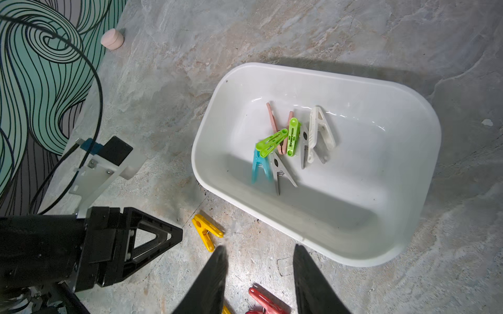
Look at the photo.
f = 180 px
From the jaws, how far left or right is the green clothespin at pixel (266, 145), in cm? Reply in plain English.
The side offset from the fingertips to the green clothespin at pixel (266, 145) works out to 1.3 cm to the right.

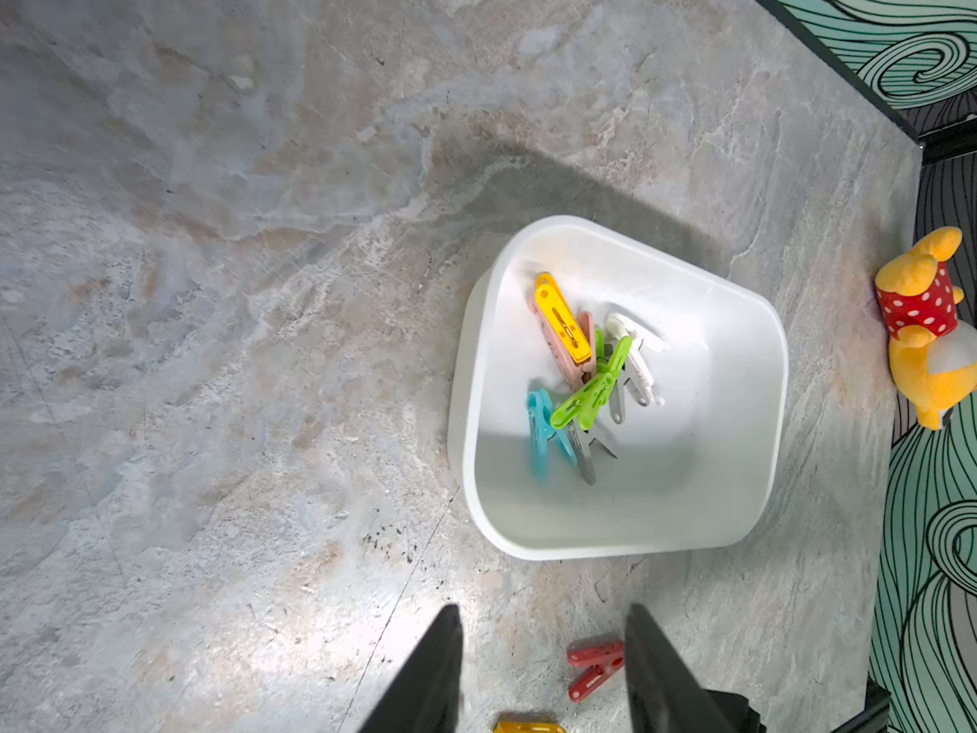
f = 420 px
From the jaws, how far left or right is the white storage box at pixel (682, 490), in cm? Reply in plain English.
The side offset from the fingertips to the white storage box at pixel (682, 490) works out to 11.7 cm to the right.

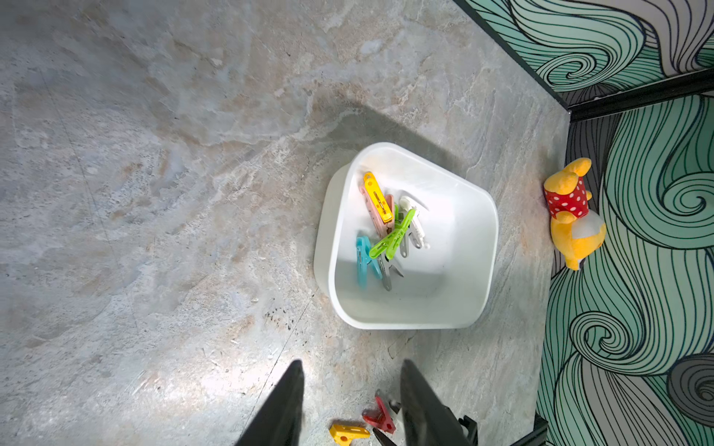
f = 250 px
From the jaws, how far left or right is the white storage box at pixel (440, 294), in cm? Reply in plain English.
The side offset from the fingertips to the white storage box at pixel (440, 294) works out to 13.2 cm to the right.

